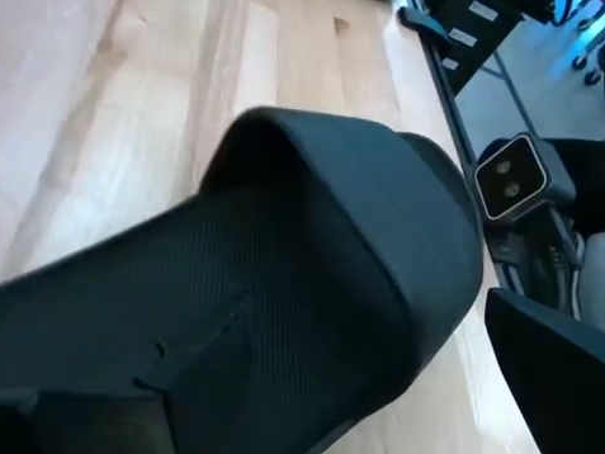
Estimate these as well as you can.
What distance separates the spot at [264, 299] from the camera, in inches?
About 6.0 in from the camera.
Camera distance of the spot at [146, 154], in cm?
19.9 cm or so.
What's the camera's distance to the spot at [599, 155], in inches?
Depth: 22.1 in.
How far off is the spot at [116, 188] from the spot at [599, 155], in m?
About 0.641 m, straight-line.
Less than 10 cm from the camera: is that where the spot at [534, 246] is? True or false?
False
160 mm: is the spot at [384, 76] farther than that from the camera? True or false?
True
